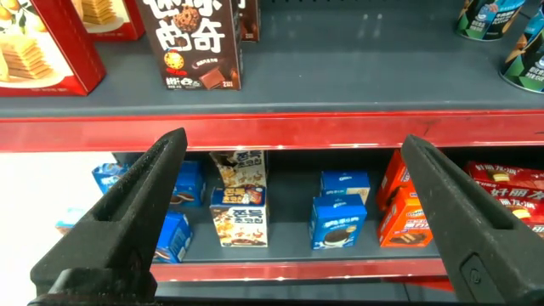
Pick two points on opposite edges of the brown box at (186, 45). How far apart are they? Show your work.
Real size ≈ 9.1 cm
Opposite edges: (151, 45), (239, 45)
Apparent size = 239 − 151 = 88 px
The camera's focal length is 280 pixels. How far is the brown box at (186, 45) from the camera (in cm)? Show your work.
Distance = focal length × real size ÷ apparent size = 280 × 9.1 ÷ 88 = 29.0 cm
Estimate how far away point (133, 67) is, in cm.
36.4
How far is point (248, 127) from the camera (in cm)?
30.4
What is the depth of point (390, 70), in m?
0.361
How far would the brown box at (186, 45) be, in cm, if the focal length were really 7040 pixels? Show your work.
Distance = focal length × real size ÷ apparent size = 7040 × 9.1 ÷ 88 = 728.0 cm
